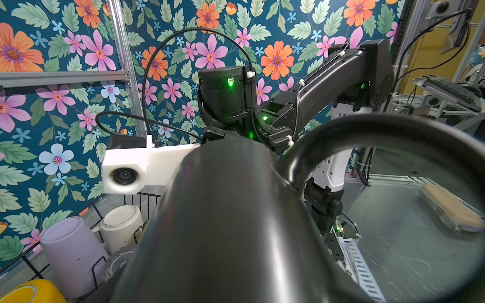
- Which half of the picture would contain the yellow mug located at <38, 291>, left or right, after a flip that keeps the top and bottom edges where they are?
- right
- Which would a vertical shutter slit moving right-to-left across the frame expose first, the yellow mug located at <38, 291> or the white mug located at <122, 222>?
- the white mug
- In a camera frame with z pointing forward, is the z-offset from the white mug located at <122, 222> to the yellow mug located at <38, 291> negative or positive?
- negative
